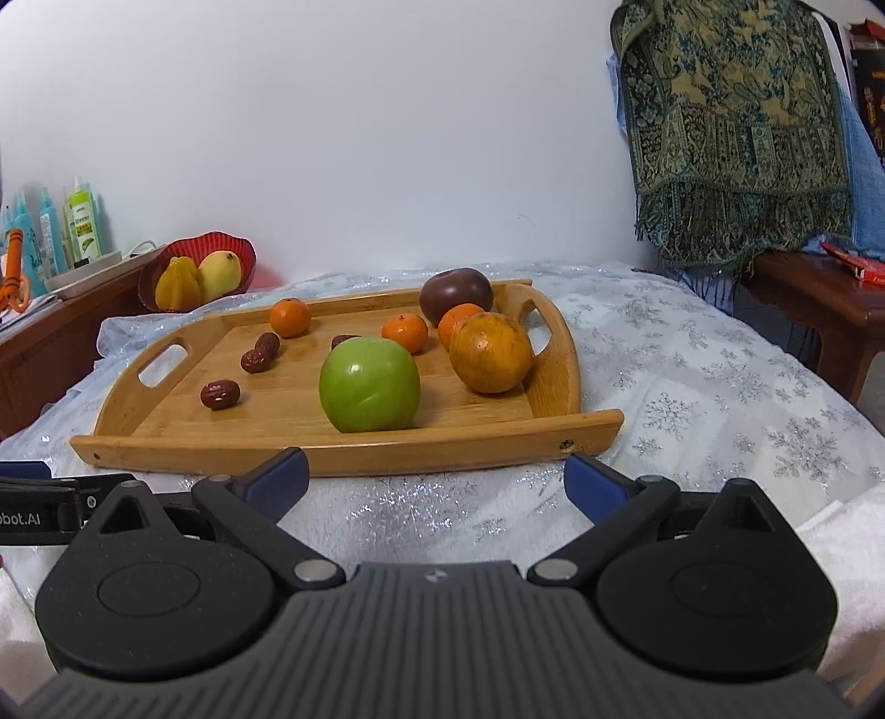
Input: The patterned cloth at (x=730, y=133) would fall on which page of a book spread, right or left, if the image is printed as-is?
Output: Right
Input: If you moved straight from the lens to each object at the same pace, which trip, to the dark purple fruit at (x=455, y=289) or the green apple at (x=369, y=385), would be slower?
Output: The dark purple fruit
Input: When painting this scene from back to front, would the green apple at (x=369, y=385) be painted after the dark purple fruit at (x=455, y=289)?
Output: Yes
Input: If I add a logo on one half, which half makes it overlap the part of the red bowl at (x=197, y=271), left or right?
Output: Left
